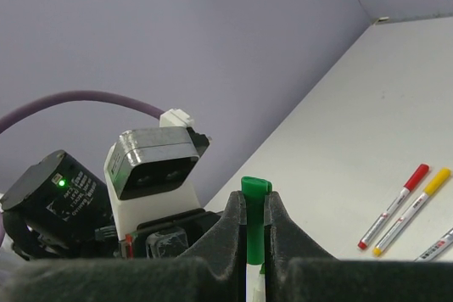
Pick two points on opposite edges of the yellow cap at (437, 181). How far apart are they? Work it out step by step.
True span ≈ 4.1 cm
Edges: (427, 193), (448, 169)
Span in the image = √((448 - 427)² + (193 - 169)²) = 32 px
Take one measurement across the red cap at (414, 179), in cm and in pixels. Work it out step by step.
True span ≈ 4.1 cm
Edges: (408, 188), (427, 164)
Span in the image = √((427 - 408)² + (188 - 164)²) = 31 px
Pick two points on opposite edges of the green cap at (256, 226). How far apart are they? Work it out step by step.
True span ≈ 3.5 cm
Edges: (256, 178), (256, 264)
Span in the image = 264 - 178 = 86 px
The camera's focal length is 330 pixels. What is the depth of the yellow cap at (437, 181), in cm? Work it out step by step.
Distance = focal length · true span / span in the image = 330 · 4.1 / 32 = 42.3 cm
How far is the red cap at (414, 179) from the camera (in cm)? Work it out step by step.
Distance = focal length · true span / span in the image = 330 · 4.1 / 31 = 43.6 cm
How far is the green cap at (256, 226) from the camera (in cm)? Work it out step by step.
Distance = focal length · true span / span in the image = 330 · 3.5 / 86 = 13.4 cm
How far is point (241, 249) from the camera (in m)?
0.086
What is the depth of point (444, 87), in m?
0.522
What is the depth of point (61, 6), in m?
0.594
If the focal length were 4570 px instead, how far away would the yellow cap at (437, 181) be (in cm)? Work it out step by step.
Distance = focal length · true span / span in the image = 4570 · 4.1 / 32 = 585.5 cm
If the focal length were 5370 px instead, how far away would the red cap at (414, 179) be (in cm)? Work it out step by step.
Distance = focal length · true span / span in the image = 5370 · 4.1 / 31 = 710.2 cm
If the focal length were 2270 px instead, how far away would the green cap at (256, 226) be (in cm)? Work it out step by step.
Distance = focal length · true span / span in the image = 2270 · 3.5 / 86 = 92.4 cm
